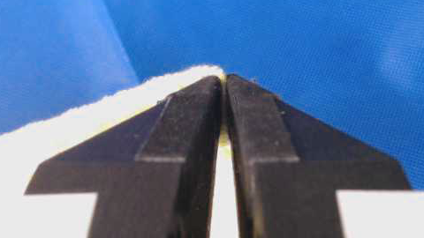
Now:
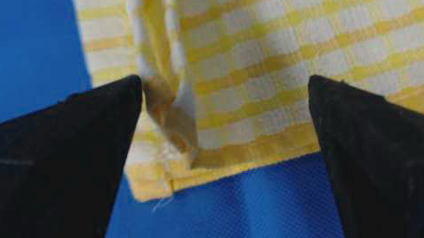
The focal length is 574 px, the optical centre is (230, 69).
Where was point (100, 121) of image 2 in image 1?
on the gripper
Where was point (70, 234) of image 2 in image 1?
on the gripper
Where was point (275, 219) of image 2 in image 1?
out of view
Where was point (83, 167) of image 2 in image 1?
on the gripper
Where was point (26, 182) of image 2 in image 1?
on the gripper
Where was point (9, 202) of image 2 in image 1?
on the gripper
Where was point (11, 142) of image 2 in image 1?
on the gripper
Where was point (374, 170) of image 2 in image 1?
on the gripper
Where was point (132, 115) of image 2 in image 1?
on the gripper
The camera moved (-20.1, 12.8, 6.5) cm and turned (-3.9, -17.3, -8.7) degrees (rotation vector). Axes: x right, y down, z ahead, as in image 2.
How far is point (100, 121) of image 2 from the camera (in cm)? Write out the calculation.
In image 1: it moves with the camera, so can't triangulate
Depth by eye: about 12.0 cm
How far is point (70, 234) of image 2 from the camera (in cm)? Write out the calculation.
In image 1: it moves with the camera, so can't triangulate
Depth by eye: about 11.7 cm
